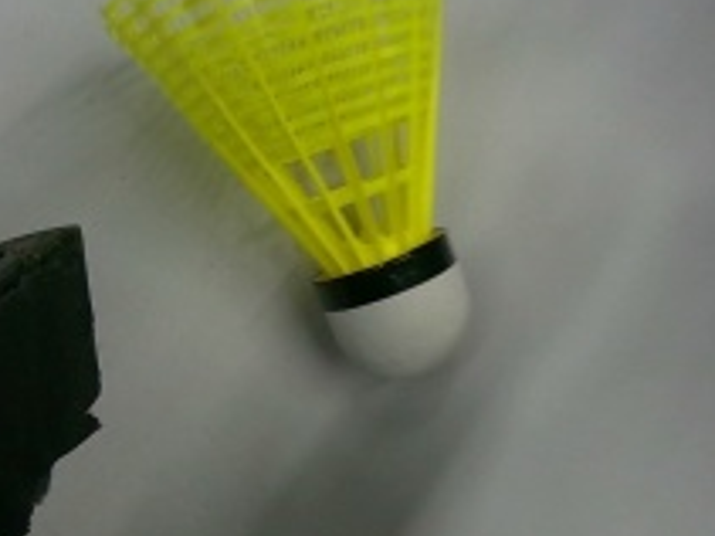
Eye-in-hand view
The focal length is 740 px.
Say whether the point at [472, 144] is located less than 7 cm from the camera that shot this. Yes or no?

no

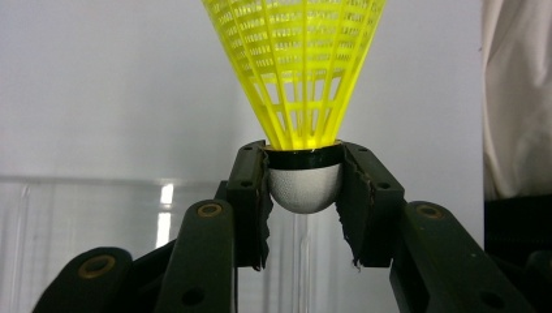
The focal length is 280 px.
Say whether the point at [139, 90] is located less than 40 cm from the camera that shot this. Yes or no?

yes

